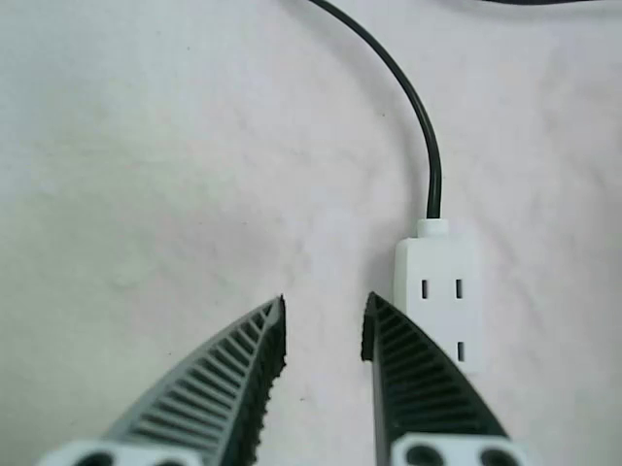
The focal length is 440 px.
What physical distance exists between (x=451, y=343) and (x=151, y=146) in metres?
0.142

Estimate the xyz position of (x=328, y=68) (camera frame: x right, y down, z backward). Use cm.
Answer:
(0.7, -6.8, -17.9)

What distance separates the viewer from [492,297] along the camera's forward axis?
170mm

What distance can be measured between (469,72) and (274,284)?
115 millimetres

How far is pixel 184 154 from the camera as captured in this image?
0.602 feet

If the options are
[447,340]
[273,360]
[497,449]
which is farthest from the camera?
[447,340]

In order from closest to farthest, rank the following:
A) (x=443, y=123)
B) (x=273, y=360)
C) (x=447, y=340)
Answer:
(x=273, y=360) → (x=447, y=340) → (x=443, y=123)

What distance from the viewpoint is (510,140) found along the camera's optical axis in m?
0.172

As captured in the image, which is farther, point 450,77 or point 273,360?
point 450,77

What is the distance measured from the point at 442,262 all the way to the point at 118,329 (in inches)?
5.25

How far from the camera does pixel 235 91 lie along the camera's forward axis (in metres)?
0.182

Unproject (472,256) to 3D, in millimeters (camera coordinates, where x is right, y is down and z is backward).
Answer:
(57, 8, -154)

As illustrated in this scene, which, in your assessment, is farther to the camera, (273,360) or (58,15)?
(58,15)

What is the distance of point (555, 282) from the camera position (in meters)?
0.168

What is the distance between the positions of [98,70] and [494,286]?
186 mm

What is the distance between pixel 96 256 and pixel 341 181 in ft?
0.353

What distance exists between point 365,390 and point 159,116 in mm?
141

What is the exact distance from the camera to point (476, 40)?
17.4 centimetres

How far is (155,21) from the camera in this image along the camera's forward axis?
0.187 m

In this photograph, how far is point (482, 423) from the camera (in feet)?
0.272

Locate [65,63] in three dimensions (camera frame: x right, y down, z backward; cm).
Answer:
(-10.6, -7.4, -19.0)

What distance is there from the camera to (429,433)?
0.081 meters

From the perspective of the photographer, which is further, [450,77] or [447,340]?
[450,77]
